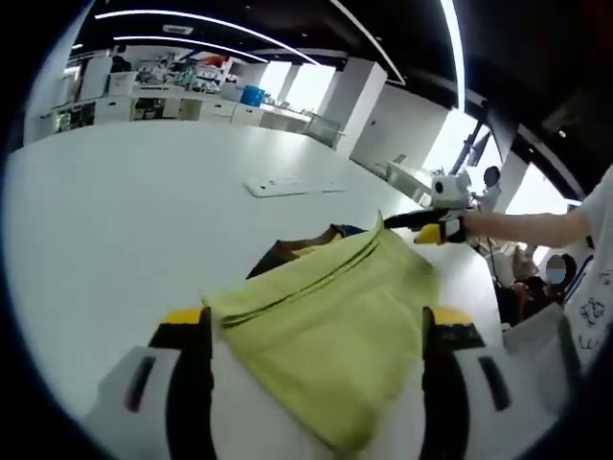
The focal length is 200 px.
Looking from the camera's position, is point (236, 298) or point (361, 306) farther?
point (361, 306)

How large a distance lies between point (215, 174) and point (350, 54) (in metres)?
5.308

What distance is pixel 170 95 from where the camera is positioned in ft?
4.662

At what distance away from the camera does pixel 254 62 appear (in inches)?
211.61

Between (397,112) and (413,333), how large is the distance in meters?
5.556

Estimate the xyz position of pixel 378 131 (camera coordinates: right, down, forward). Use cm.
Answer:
(166.5, -244.2, 475.3)

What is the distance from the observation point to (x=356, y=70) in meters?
3.594

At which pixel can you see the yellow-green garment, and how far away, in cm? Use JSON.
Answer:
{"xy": [330, 326], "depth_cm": 17.5}

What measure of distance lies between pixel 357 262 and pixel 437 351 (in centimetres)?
21.3

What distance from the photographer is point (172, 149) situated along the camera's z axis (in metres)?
0.349

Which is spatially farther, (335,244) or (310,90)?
(310,90)

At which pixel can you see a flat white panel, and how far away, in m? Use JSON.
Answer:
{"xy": [292, 183], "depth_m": 0.435}

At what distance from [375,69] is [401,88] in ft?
3.761

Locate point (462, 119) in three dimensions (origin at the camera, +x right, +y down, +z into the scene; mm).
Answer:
(3577, -2568, 3461)

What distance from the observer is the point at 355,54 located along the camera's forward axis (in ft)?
11.352

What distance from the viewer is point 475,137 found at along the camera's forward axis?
2.463 feet

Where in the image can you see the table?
[124, 220]

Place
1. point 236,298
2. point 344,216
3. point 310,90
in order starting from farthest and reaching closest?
point 310,90 > point 344,216 > point 236,298

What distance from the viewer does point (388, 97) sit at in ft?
14.462

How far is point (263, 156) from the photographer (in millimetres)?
514
